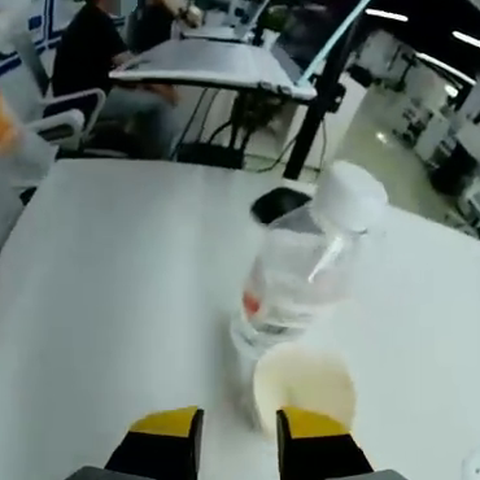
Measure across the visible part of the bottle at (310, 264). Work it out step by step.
True size ≈ 5.4 cm
Edges: (262, 243), (350, 282)
Size in pixels = √((350 - 262)² + (282 - 243)²) = 96 px
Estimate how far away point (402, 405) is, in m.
0.23
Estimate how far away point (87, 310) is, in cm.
22.9
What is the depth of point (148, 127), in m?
1.19
